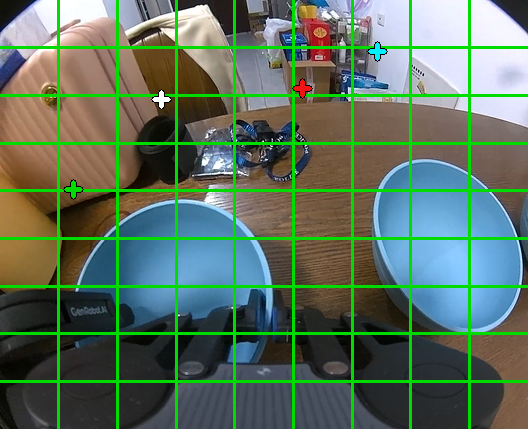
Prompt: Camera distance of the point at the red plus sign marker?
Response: The camera is 1.504 metres from the point at the red plus sign marker.

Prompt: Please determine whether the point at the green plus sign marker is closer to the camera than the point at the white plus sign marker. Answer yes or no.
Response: Yes.

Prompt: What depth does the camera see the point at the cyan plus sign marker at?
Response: Roughly 1.187 metres from the viewpoint.

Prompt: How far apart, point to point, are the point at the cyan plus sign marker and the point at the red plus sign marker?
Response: It comes to 0.632 metres.

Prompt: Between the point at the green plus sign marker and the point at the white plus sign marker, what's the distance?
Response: Straight line: 0.283 metres.

